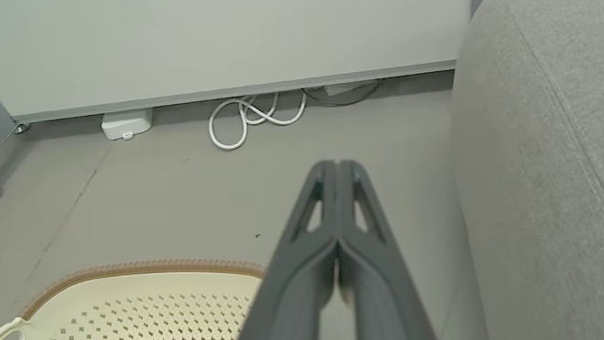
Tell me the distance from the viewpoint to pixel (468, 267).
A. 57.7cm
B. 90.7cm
A.
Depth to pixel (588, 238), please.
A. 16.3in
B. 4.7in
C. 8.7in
C.
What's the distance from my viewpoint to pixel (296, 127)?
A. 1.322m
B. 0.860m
B.
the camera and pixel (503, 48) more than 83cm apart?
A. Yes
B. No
B.
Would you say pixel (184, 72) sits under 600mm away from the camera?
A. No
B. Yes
A.
